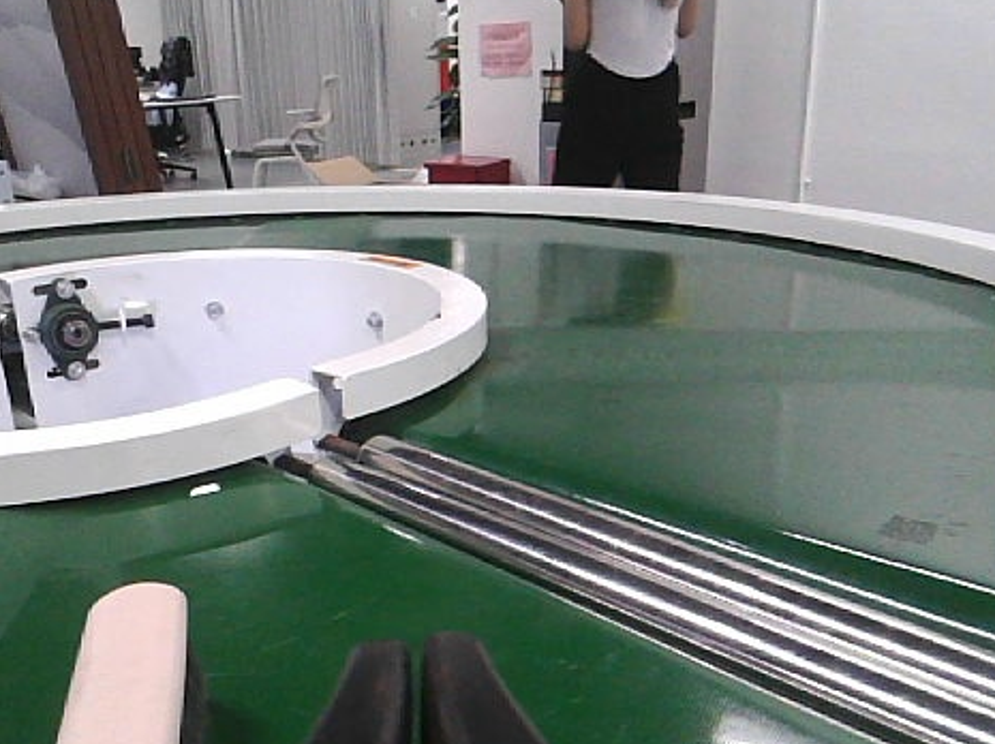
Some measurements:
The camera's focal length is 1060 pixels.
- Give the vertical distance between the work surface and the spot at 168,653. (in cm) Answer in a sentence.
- It's 5.5 centimetres up.
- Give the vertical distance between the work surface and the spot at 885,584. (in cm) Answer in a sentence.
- It's 0.0 centimetres up.
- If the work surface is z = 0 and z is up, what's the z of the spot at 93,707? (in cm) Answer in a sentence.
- It's 5.7 centimetres up.
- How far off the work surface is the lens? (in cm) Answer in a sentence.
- The camera is at 24.9 centimetres.
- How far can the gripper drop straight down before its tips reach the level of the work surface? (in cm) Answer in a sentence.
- The tips are 17.8 centimetres up.
